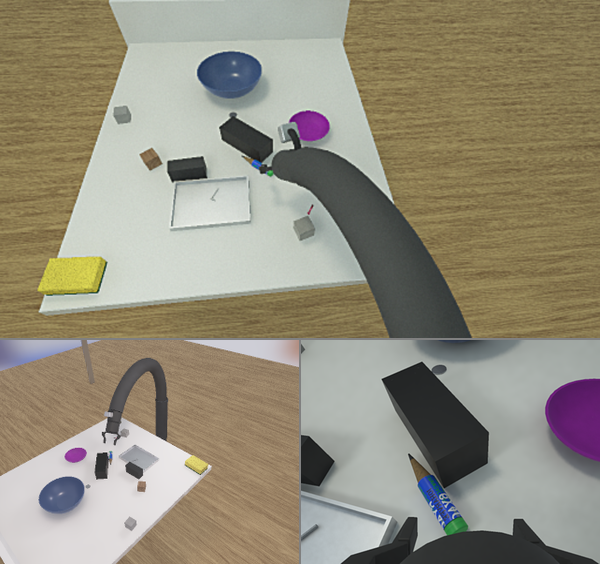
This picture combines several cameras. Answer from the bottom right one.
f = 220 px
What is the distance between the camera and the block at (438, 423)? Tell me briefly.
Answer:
About 19.8 cm.
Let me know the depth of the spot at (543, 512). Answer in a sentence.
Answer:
The camera is 19.2 cm from the spot at (543, 512).
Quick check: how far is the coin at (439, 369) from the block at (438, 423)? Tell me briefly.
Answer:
Estimated: 16.2 cm.
